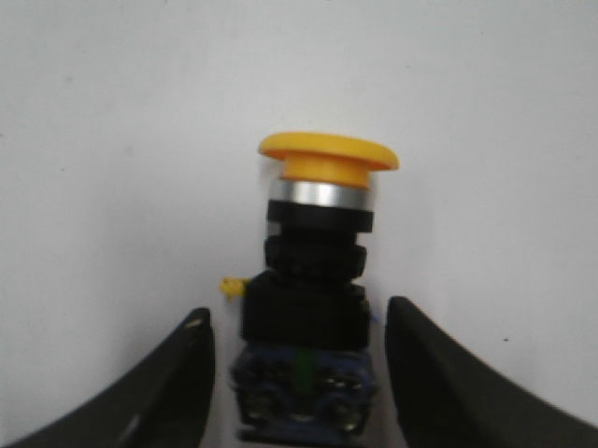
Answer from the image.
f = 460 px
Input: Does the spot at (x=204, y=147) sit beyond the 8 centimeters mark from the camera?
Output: Yes.
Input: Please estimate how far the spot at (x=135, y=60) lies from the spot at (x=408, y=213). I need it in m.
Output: Just about 0.098 meters.
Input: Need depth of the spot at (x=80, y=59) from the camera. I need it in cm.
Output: That's 13.9 centimeters.
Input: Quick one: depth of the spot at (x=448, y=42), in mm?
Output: I'd say 149 millimeters.
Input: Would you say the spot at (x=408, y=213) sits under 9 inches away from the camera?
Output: Yes.
